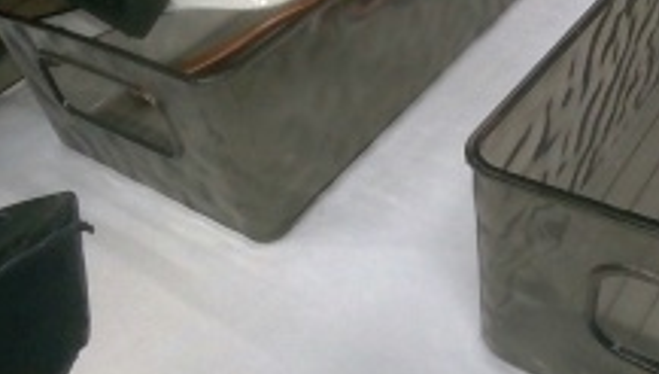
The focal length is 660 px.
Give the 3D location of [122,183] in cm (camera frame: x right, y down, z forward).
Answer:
(-9.2, -0.1, 29.6)

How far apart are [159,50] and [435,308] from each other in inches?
8.89

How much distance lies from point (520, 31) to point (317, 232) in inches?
6.24

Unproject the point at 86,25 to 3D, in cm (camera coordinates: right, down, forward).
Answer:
(-11.9, -7.9, 32.4)

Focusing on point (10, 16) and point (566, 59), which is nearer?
point (566, 59)

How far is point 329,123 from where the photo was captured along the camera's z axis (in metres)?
0.253

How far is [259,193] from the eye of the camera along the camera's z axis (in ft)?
0.782

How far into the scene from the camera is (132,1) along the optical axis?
0.272 meters

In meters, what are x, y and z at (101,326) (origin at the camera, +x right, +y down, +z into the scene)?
(-0.081, 0.050, 0.238)

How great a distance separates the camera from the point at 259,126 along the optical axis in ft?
0.733

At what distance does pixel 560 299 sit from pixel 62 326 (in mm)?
120

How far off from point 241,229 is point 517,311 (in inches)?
4.58

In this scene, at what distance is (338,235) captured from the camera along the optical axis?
0.250 m

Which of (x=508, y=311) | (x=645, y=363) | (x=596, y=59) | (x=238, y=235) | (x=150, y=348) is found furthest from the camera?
(x=238, y=235)

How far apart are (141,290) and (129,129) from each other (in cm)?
8.5

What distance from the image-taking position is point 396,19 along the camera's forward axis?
0.266 meters

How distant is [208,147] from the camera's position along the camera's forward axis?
0.227 m

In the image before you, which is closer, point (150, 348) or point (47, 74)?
point (150, 348)

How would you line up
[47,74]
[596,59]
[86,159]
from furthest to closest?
[86,159] → [47,74] → [596,59]

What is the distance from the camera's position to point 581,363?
0.559 feet

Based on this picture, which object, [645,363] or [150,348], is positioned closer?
[645,363]

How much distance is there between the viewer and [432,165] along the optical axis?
0.269 m

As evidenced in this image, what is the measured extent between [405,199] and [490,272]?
8.9 centimetres
